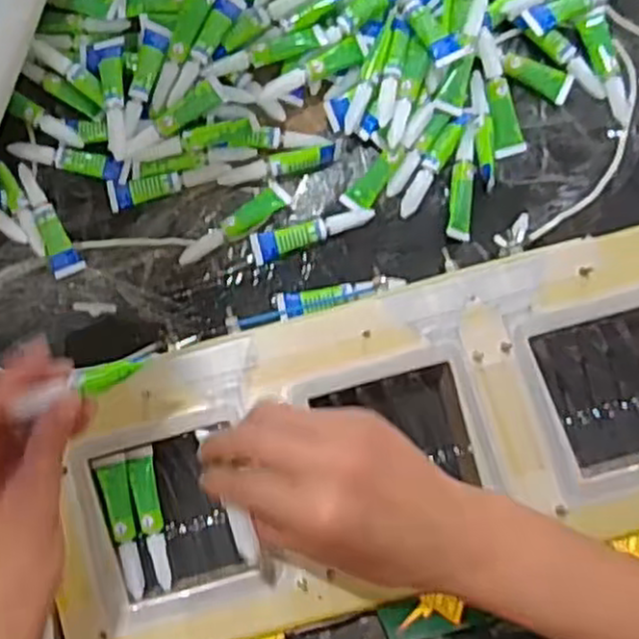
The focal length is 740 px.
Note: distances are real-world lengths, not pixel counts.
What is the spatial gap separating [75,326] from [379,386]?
198 mm

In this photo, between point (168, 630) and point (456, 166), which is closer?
point (168, 630)

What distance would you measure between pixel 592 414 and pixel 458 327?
9.5 centimetres

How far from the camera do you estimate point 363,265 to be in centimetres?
49.8

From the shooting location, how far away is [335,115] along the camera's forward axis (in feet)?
1.611

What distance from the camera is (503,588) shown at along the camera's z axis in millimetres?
362

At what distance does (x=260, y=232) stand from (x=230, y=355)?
91 millimetres

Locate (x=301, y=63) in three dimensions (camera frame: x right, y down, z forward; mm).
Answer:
(-15, -165, 479)

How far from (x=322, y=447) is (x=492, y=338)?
0.540 ft

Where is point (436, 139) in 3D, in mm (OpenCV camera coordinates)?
(72, -119, 506)

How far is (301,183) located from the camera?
1.626 ft

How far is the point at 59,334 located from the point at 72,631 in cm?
18.2

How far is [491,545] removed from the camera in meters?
0.365

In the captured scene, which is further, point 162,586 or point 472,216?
point 472,216

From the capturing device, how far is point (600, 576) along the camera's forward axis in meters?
0.366

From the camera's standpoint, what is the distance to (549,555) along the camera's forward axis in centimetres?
36.8

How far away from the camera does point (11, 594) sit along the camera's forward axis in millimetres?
306

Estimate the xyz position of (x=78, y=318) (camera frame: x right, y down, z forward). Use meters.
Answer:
(-0.161, -0.001, 0.469)

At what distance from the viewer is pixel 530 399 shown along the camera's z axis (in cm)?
46.1

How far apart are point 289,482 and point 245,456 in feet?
0.089

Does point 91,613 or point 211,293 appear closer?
point 91,613
